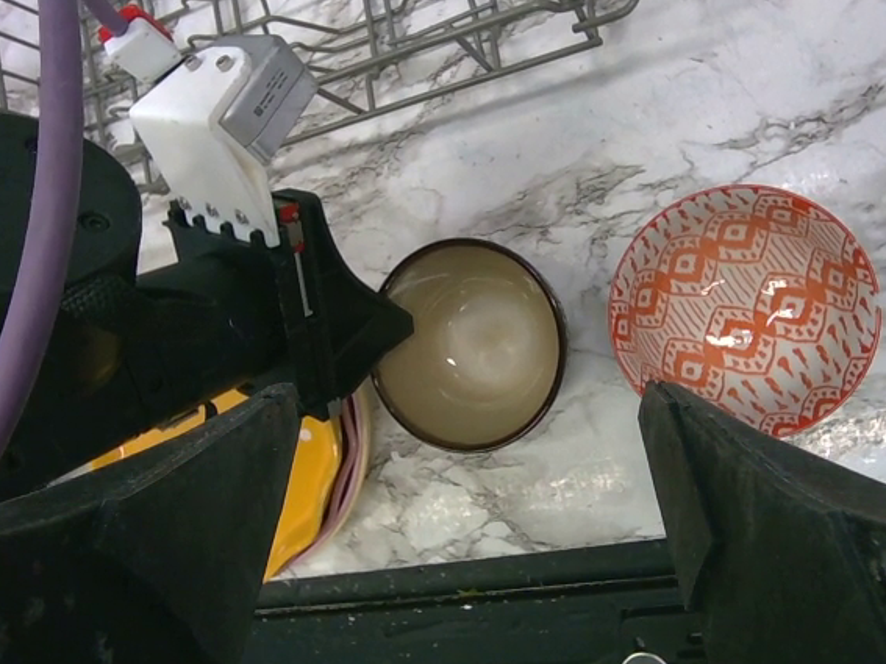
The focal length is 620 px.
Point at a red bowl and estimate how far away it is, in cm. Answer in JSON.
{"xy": [747, 307], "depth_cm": 32.3}
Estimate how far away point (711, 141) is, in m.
0.335
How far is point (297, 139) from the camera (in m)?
0.419
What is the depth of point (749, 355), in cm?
32.1
